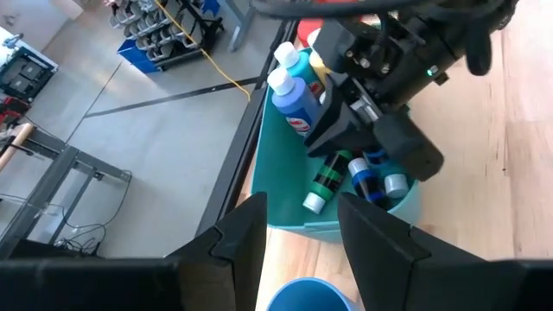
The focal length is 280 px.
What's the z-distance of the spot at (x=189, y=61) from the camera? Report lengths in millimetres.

Around 3105 mm.

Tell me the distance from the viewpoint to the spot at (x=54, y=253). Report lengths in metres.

About 1.847 m.

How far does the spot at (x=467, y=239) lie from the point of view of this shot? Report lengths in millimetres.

The depth is 298 mm.

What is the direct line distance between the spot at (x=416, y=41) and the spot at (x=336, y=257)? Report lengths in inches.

Approximately 10.4 in.

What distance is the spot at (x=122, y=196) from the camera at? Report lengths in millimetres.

I'd say 2416 mm.

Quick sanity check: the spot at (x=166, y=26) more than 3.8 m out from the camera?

no

